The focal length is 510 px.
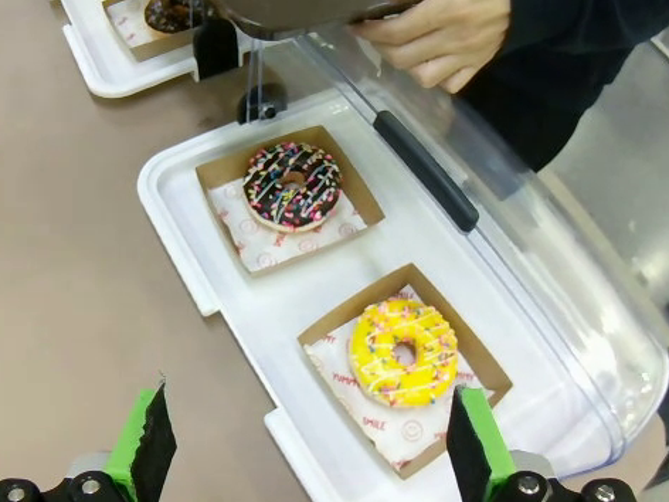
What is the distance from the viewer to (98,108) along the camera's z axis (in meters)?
0.55

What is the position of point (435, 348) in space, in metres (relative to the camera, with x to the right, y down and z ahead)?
(0.085, 0.080, 0.417)

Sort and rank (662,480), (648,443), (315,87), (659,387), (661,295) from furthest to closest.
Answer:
1. (661,295)
2. (662,480)
3. (315,87)
4. (648,443)
5. (659,387)

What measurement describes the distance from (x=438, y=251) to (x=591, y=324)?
23.1cm

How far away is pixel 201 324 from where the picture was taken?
0.44 meters

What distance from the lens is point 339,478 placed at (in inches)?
15.14

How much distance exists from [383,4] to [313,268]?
0.25 meters

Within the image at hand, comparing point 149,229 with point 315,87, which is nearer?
point 149,229

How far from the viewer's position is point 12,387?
0.38 meters

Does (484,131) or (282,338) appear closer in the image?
(484,131)

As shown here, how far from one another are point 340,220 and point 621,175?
6.221ft

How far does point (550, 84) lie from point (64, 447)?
0.63 metres

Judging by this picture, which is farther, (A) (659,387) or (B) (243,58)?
(B) (243,58)

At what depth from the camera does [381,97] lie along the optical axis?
1.126ft

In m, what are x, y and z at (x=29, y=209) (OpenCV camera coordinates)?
(-0.318, -0.045, 0.471)

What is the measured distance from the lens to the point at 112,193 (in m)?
0.49

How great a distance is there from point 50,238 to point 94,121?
15.8 cm

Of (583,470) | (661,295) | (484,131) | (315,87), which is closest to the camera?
(484,131)

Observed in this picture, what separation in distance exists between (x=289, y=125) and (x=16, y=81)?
0.38m

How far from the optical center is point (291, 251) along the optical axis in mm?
464

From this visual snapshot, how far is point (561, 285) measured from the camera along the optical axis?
0.29 meters

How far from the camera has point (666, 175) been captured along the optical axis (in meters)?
1.97

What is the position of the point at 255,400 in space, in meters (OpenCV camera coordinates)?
(-0.065, 0.125, 0.414)
